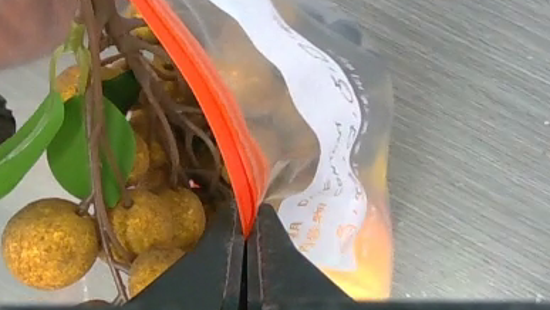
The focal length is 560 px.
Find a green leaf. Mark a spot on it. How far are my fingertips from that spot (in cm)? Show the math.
Where the fingertips would meet: at (245, 211), depth: about 14.9 cm
Green leaf: at (3, 167), depth: about 15.9 cm
Ahead = object depth - fingertip depth = 15.9 - 14.9 = 1.0 cm
Right of the fingertips: about -7.0 cm
Down from the fingertips: about -1.1 cm
Total distance = sqrt(ahead^2 + right^2 + down^2) = sqrt(1.0^2 + (-7.0)^2 + (-1.1)^2) = 7.2 cm
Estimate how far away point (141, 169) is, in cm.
17.7
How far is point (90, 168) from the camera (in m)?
0.165
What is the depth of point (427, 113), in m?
0.392
